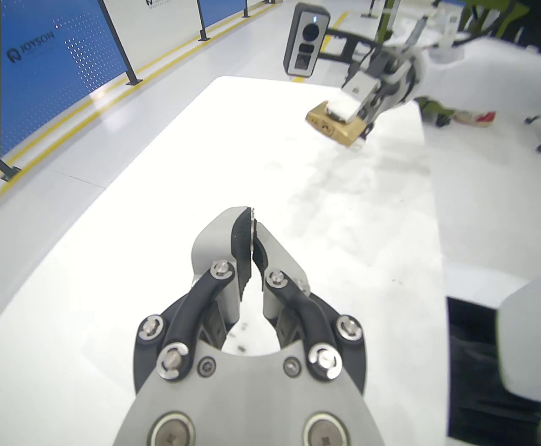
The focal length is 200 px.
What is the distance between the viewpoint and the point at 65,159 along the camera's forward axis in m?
1.42

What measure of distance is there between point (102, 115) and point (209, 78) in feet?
3.53

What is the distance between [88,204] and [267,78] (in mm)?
1944

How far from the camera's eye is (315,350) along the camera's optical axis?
6.1 centimetres

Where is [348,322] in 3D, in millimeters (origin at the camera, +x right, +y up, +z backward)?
(35, -36, -74)

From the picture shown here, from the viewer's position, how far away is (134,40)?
187.4 cm

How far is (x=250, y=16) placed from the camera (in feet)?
10.71

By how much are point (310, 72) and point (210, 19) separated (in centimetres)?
364.3

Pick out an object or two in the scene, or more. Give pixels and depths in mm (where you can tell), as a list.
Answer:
- padlock (336, 124): 162 mm
- thin key (253, 216)

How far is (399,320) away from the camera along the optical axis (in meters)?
0.24

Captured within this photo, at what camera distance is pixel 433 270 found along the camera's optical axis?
0.27 m

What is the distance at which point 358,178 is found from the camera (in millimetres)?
374

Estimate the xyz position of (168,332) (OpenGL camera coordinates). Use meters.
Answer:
(-0.029, -0.036, -0.067)

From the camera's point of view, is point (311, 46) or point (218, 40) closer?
point (311, 46)

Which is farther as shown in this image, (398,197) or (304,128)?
(304,128)

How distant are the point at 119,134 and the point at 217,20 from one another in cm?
259.8

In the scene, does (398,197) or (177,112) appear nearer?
(398,197)

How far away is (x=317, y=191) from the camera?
1.189ft
